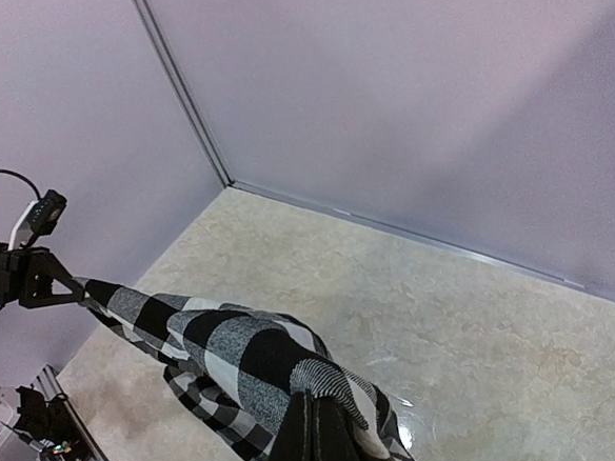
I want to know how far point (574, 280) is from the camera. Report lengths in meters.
0.526 m
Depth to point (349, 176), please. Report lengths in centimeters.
72.5 cm
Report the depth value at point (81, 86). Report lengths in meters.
0.625 m
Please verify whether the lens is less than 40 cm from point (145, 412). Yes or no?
No
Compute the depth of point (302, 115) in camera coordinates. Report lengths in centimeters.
66.7 cm
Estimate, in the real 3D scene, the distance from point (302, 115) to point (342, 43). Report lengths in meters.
0.193 m
